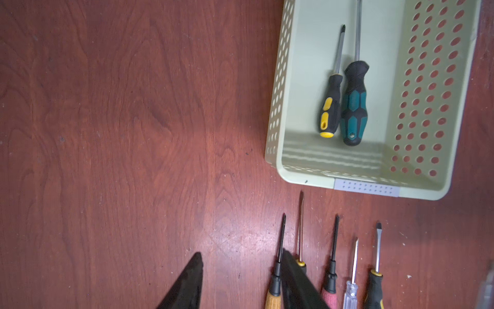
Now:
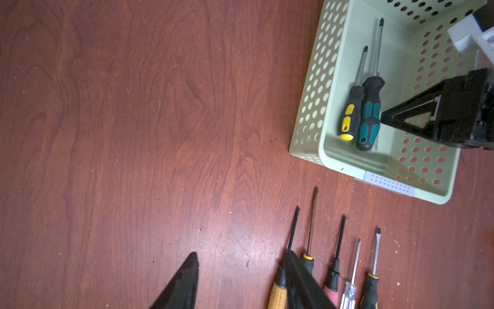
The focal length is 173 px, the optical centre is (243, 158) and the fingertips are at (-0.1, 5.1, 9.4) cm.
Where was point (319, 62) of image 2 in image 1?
[281, 61]
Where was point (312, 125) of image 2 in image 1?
[272, 136]
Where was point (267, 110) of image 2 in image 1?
[238, 122]
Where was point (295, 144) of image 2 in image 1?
[269, 154]
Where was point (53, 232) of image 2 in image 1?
[60, 269]
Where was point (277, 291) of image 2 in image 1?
[271, 299]
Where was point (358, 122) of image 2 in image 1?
[338, 117]
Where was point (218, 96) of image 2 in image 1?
[185, 119]
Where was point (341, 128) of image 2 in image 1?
[320, 125]
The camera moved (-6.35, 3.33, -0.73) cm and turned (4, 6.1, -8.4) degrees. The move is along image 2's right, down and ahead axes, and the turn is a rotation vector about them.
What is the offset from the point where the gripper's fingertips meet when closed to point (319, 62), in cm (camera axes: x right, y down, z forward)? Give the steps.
Match in image 1: (281, 61)
Lens distortion: small
Without the rotation = (281, 61) rotated by (-4, -6.1, 8.4) degrees = (273, 83)
Parallax in x = 273 − 319 = -46 px
Pixels from centre = 273 − 243 = 30 px
Depth = (focal length × move right − pixels from centre × move ahead) / parallax = (173 × (-6.35) − 30 × (-0.73)) / (-46) = (-1098.55 − (-21.9)) / (-46) = -1076.65 / (-46) = 23.4 cm
Right of the camera ≈ 10.3 cm
Down from the camera ≈ -12.0 cm
From the fingertips = (right, down, depth) − fingertips = (10.3, -12.0, 23.4) − (-0.1, 5.1, 9.4) = (10.4, -17.1, 14.0) cm
Would the fingertips close on that exact spot? no
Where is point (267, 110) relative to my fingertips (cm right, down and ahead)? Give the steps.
Match in image 1: (238, 122)
Lens distortion: small
Without the rotation = (238, 122) rotated by (-4, -6.1, 8.4) degrees = (224, 133)
Parallax in x = 224 − 267 = -43 px
Pixels from centre = 224 − 243 = -19 px
Depth = (focal length × move right − pixels from centre × move ahead) / parallax = (173 × (-6.35) − (-19) × (-0.73)) / (-43) = (-1098.55 − 13.87) / (-43) = -1112.42 / (-43) = 25.9 cm
Right of the camera ≈ 3.6 cm
Down from the camera ≈ -6.7 cm
From the fingertips = (right, down, depth) − fingertips = (3.6, -6.7, 25.9) − (-0.1, 5.1, 9.4) = (3.7, -11.8, 16.5) cm
Would the fingertips close on that exact spot? no
